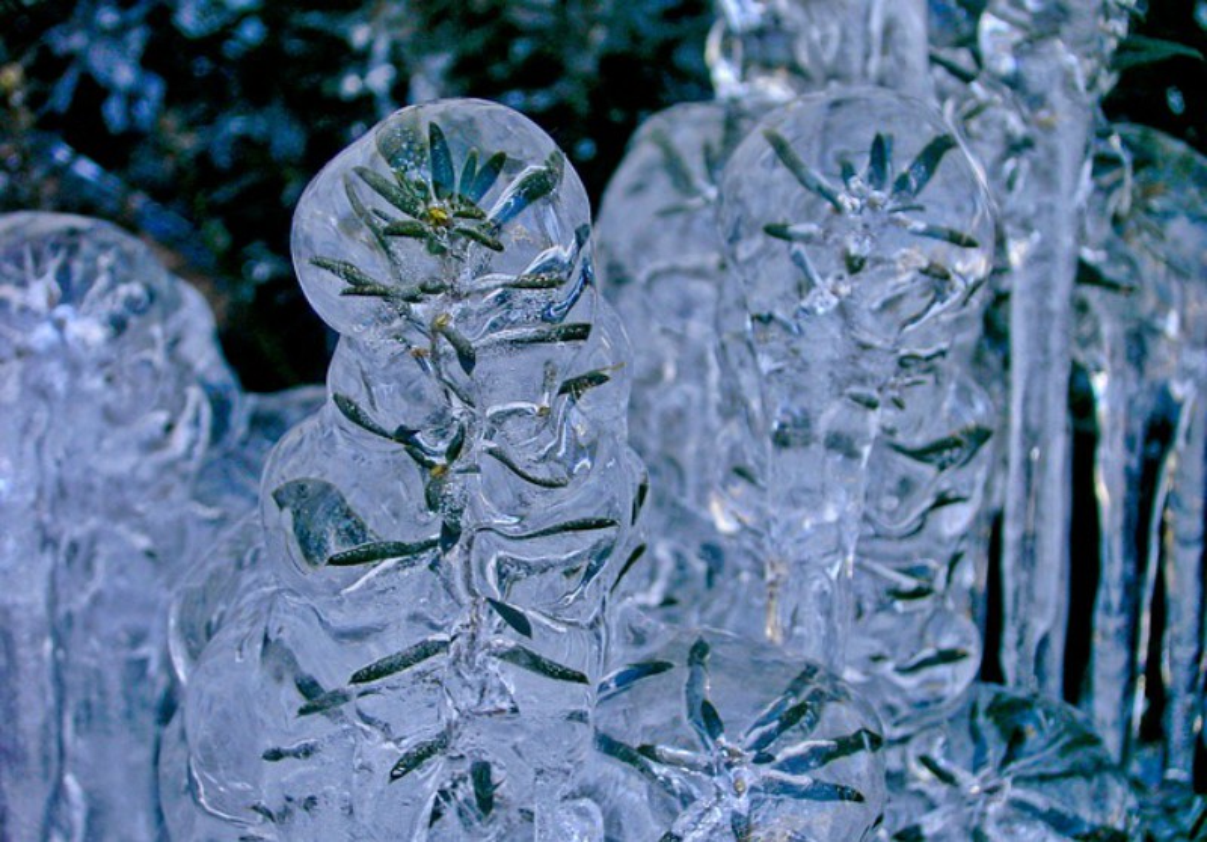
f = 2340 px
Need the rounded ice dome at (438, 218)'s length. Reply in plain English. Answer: It comes to about 4.8 centimeters.
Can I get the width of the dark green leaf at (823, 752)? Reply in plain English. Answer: It's about 0.5 centimeters across.
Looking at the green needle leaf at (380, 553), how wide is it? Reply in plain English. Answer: Roughly 0.3 centimeters.
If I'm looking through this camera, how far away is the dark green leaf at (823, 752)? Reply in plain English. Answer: 41.0 centimeters or so.
